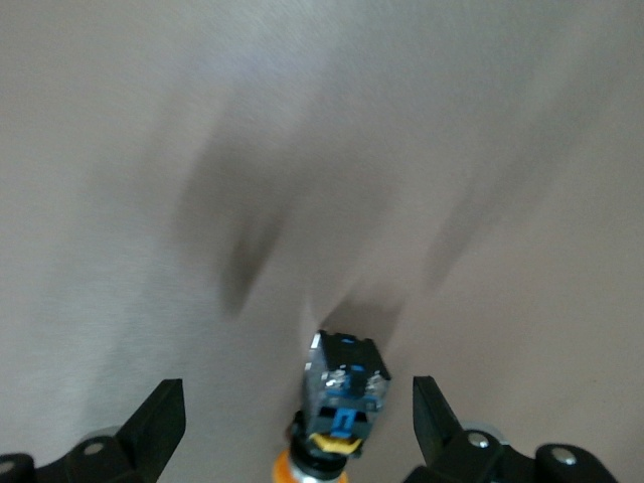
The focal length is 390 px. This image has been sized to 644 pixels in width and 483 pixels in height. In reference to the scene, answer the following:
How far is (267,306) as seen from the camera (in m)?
0.191

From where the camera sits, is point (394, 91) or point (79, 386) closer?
point (394, 91)

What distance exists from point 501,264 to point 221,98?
15.7cm

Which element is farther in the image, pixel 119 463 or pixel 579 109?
pixel 579 109

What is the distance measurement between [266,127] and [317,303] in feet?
0.285

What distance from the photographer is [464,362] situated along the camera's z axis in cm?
21.7

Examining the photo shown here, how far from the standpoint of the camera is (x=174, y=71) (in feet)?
0.504

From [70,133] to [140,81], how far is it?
0.117 ft

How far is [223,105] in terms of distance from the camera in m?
0.160

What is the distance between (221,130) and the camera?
0.163 metres

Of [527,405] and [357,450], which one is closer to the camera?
[357,450]

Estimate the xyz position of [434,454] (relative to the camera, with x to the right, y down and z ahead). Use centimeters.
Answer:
(3.3, 6.4, 11.7)

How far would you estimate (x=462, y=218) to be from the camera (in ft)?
0.623

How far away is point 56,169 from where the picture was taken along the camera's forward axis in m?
0.159

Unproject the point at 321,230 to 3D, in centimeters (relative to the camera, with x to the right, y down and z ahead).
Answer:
(-0.1, -0.6, 18.2)

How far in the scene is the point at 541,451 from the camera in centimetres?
9.7

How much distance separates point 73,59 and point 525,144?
195mm
